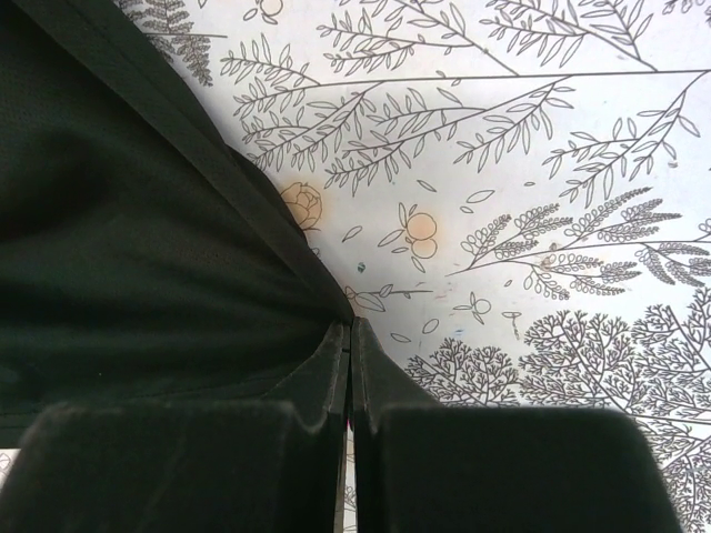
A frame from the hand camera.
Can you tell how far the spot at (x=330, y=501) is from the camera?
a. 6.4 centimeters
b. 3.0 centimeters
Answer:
a
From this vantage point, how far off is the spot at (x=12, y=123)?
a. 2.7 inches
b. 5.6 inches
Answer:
b
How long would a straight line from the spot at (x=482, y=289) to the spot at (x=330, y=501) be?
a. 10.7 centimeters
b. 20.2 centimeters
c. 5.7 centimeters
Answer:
a
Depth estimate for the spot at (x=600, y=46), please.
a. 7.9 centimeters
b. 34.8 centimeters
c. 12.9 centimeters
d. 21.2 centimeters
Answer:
c
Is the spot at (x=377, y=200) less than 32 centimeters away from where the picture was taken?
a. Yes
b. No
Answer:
a
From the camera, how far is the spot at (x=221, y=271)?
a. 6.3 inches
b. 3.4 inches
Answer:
a
